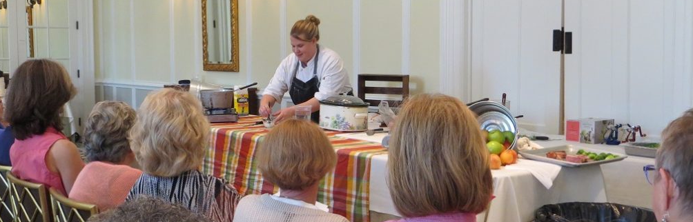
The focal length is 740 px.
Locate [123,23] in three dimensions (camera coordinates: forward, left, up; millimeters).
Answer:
(9013, 2752, 1076)

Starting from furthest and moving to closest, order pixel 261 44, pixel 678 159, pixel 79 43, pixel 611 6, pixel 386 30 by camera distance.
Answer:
pixel 79 43 > pixel 261 44 > pixel 386 30 > pixel 611 6 > pixel 678 159

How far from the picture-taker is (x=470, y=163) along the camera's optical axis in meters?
1.72

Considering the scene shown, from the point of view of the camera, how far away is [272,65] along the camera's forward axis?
6.85 meters

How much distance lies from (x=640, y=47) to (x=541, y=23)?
2.26ft

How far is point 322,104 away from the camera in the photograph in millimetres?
3871

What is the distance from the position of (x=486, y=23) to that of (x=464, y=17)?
162 mm

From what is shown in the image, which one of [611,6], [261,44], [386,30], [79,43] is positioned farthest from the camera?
[79,43]

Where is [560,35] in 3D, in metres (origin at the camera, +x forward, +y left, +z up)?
(4.73, -1.37, 0.48)

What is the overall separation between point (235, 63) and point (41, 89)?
14.5 feet

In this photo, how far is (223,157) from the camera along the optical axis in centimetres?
391

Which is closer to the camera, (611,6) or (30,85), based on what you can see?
(30,85)

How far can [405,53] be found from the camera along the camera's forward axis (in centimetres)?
561

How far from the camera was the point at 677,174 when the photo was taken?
5.24 ft

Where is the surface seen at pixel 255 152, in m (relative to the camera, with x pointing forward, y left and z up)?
(3.62, 0.45, -0.20)

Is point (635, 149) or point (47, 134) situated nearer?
point (47, 134)

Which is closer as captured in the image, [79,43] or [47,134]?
[47,134]

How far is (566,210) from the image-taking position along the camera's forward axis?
2838 millimetres

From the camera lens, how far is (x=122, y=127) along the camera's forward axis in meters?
2.59

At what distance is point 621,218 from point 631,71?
6.17 ft

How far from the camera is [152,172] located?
230 cm

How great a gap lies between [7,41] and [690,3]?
7.48m

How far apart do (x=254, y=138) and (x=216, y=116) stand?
28.1 inches
